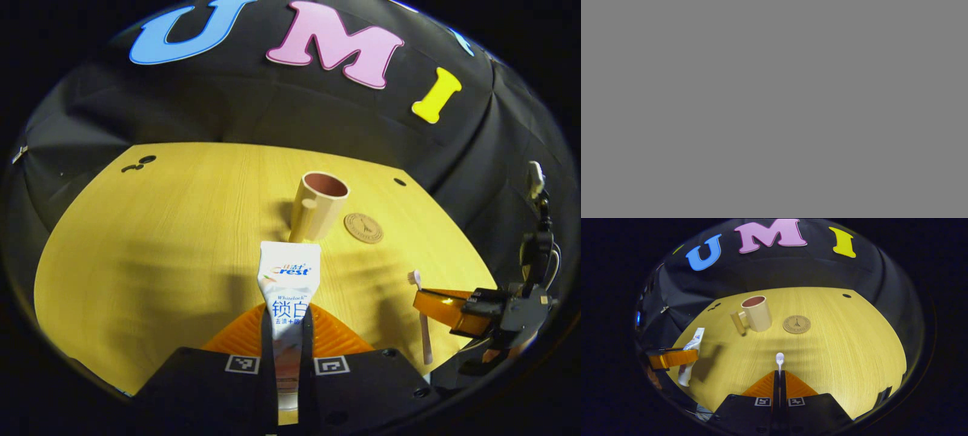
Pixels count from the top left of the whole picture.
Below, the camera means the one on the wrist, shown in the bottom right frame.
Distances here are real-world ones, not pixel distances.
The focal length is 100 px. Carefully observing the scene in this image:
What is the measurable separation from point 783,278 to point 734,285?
0.329 m

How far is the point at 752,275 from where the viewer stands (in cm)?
48.7

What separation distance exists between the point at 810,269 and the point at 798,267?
6.8 cm

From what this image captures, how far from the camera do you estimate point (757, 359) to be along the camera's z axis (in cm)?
22.7

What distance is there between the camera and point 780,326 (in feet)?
0.995

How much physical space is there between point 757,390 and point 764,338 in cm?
19.2

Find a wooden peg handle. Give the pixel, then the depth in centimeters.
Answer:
(738, 324), 26.7 centimeters

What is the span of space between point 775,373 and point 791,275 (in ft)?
1.864

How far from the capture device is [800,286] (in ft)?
1.792

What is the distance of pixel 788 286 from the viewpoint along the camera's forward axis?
0.555m

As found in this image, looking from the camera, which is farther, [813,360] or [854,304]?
[854,304]

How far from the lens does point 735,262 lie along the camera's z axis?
39.7 centimetres

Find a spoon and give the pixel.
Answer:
(780, 360)

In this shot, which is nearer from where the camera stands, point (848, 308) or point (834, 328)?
point (834, 328)

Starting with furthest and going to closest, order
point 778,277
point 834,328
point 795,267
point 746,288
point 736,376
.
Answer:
point 746,288
point 778,277
point 795,267
point 834,328
point 736,376

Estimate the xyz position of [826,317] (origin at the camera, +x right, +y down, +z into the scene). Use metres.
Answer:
(0.174, -0.048, 0.297)

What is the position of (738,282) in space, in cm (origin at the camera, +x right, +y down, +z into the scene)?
(-23.1, -35.5, 52.7)

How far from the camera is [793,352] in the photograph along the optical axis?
224mm

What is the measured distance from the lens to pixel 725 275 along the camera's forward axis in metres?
0.469

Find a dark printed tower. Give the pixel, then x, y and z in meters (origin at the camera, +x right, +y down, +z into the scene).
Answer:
(796, 324), at (0.067, -0.019, 0.295)
